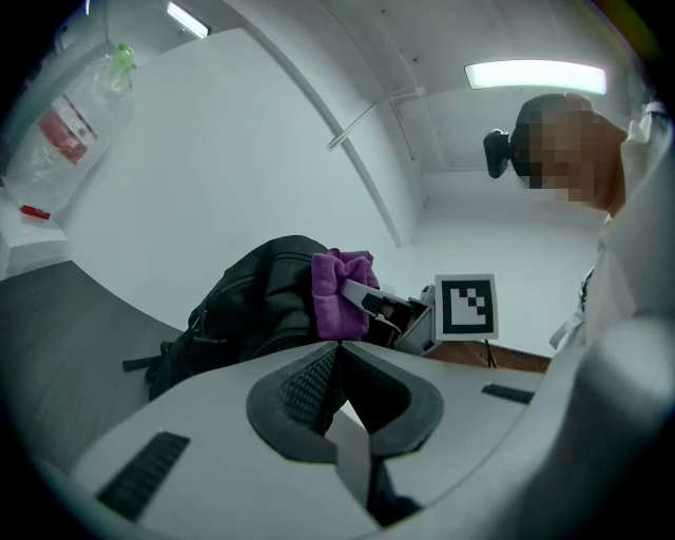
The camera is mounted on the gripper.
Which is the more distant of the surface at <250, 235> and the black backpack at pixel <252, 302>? the surface at <250, 235>
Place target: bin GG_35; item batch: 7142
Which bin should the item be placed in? Bin GG_35
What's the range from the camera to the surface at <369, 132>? approx. 108.4 centimeters
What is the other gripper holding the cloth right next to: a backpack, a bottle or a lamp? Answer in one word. Backpack
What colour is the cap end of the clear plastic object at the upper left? It is green.
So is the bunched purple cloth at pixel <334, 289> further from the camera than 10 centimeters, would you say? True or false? true
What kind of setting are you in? I'm indoors, in a room with white walls and lit ceiling lights.
